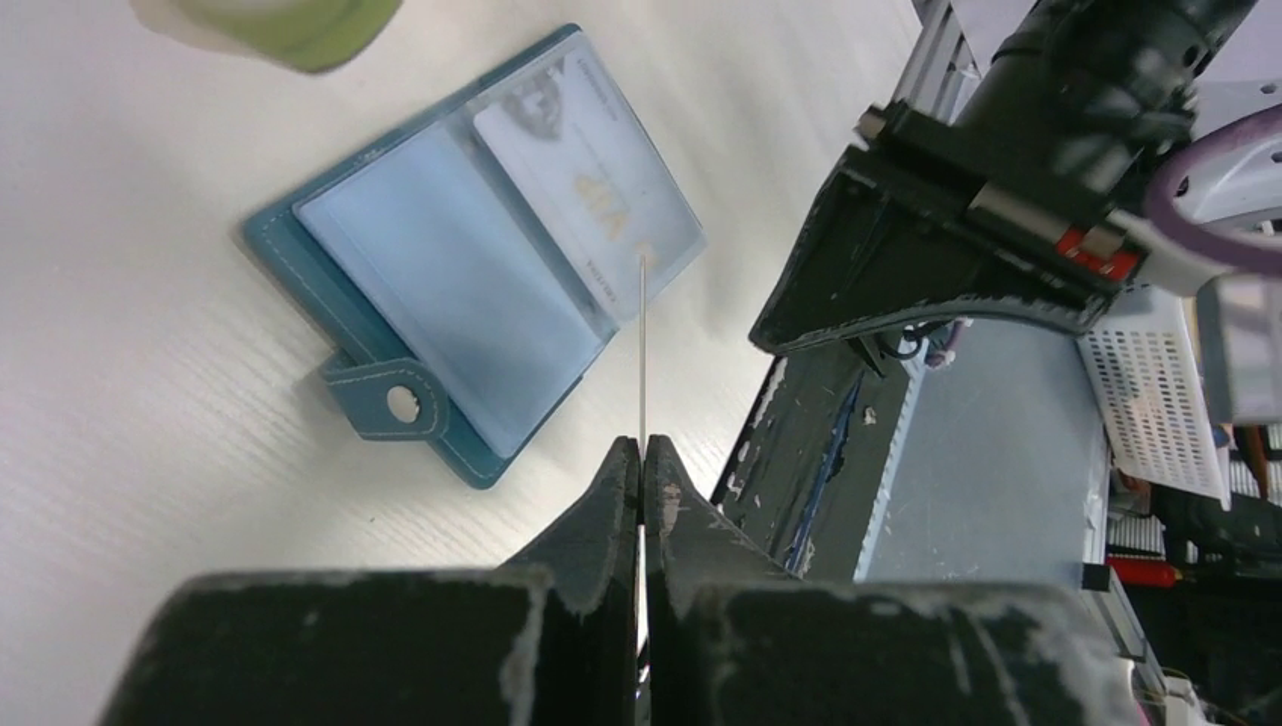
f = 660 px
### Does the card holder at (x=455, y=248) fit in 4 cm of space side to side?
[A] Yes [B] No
B

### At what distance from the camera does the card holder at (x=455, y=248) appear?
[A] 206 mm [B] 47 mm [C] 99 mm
A

